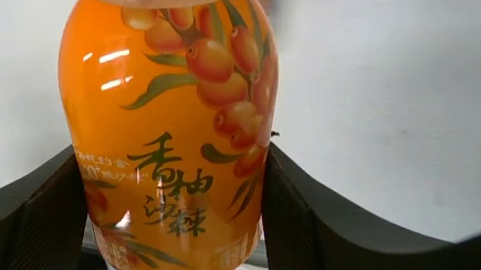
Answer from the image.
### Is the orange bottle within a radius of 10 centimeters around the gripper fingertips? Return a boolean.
true

